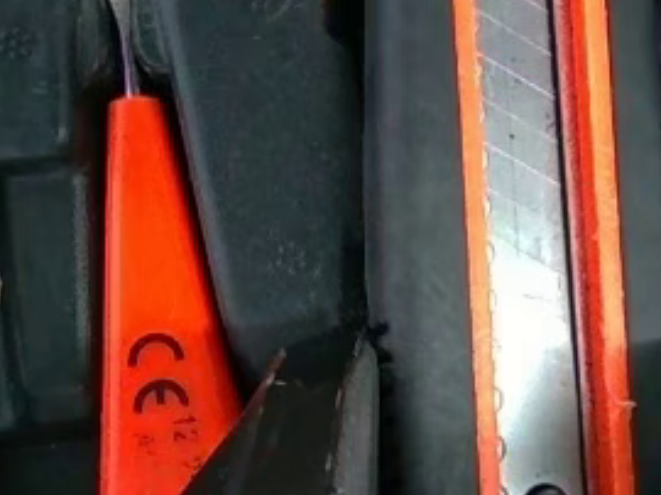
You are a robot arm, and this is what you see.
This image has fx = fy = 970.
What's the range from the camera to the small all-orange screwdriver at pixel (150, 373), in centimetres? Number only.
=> 10.1
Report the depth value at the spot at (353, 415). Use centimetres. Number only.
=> 9.1
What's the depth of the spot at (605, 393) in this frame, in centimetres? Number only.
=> 9.5
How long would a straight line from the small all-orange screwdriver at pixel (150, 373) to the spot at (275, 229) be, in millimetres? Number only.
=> 19
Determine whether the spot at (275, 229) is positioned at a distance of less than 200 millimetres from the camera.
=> yes
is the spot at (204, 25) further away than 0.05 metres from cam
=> yes
